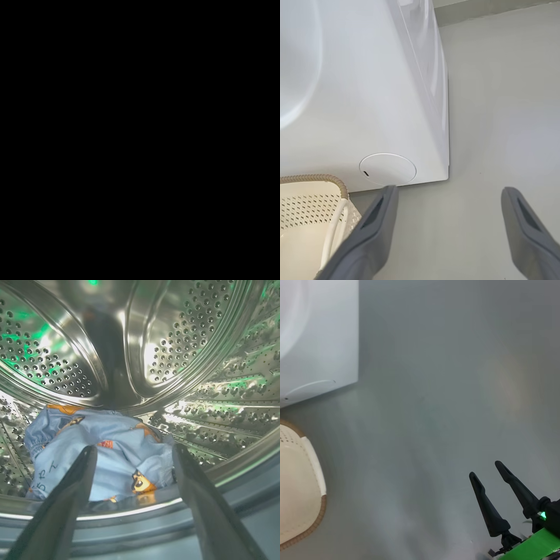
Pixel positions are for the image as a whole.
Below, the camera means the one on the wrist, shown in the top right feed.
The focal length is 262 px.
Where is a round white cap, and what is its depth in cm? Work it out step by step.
Position in the image: (388, 168)
Edges: (360, 169), (416, 169)
Apparent size = 416 - 360 = 56 px
Physical size ~ 10.4 cm
Depth = focal length * physical size / apparent size = 262 * 10.4 / 56 = 48.7 cm
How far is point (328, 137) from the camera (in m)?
0.422
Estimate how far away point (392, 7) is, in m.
0.293
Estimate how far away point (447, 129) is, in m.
0.565
